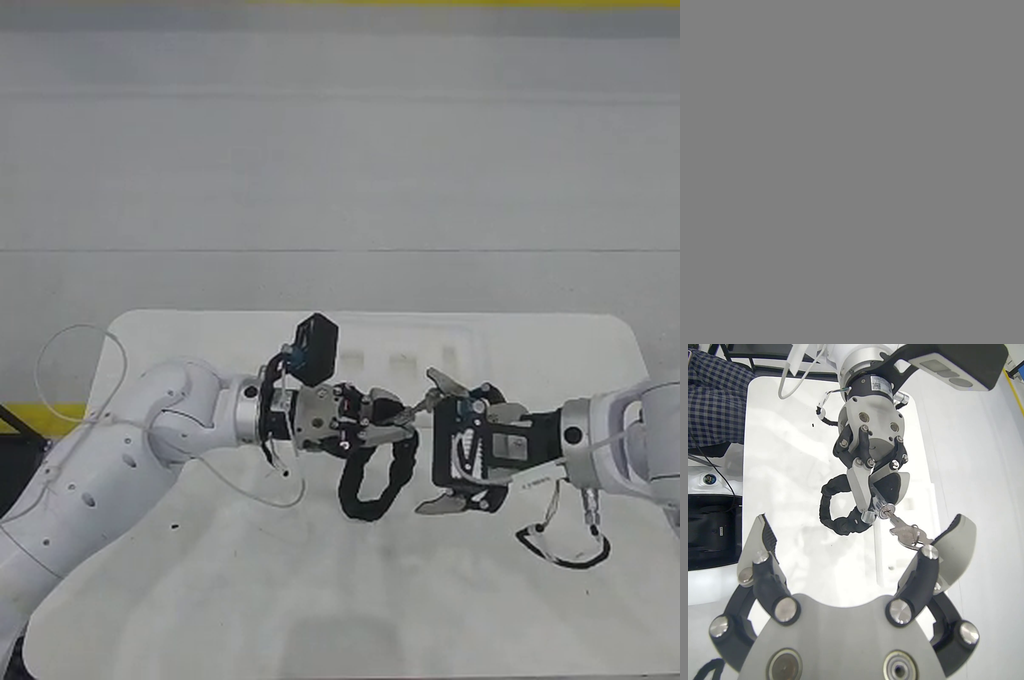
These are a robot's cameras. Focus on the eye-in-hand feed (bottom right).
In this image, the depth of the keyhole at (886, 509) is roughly 14.7 cm.
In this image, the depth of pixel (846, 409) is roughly 15.2 cm.
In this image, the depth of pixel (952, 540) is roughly 8.1 cm.
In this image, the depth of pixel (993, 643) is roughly 121.9 cm.
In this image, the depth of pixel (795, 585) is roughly 39.8 cm.
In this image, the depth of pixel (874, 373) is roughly 16.0 cm.
